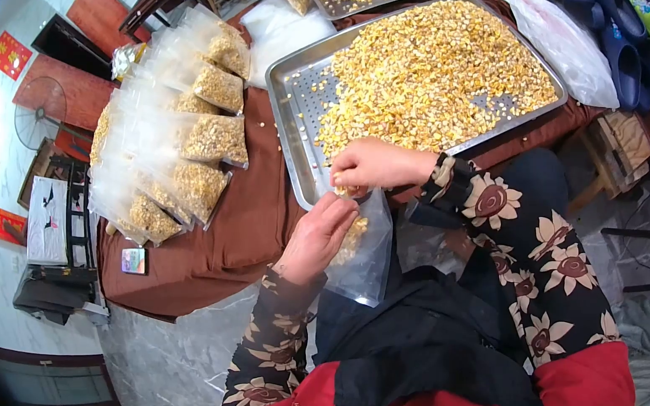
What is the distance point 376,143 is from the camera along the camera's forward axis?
0.931 feet

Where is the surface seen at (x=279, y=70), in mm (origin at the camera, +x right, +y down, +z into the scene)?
(-116, -320, 564)

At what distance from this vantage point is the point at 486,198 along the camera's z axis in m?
0.24

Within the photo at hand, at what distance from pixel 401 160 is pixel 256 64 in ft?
1.80

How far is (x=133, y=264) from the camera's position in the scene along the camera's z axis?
643 millimetres

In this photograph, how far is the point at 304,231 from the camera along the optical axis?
0.31m

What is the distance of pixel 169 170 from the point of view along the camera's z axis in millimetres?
530

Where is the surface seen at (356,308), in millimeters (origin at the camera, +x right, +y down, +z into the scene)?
(53, 192, 439)

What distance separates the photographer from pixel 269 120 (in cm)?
56.7

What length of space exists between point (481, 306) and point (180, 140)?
2.199 feet

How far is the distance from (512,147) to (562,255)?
0.26 meters

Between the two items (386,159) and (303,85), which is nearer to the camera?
(386,159)

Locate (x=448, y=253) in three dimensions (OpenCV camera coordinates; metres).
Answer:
(0.517, 0.221, 0.992)

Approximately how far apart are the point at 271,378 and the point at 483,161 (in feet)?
1.56

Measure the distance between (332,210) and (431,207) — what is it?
117 millimetres

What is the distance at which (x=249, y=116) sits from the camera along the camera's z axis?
23.47 inches

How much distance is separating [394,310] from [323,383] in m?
0.20

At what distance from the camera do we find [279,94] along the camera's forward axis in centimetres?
54.6

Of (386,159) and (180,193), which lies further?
(180,193)

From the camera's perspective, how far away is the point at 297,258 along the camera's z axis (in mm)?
313
